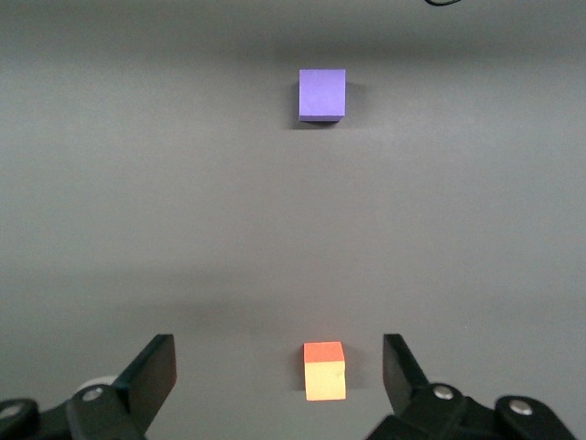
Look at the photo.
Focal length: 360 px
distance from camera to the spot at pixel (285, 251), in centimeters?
Depth: 56.1 cm.
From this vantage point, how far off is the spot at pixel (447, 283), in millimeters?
566 mm, roughly.
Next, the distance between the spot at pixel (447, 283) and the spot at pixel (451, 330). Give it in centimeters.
~8.1 cm
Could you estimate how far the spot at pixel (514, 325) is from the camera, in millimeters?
I'd estimate 575 mm.
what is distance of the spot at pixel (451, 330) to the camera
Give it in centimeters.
57.8 cm from the camera.
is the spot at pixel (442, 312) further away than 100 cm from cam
no
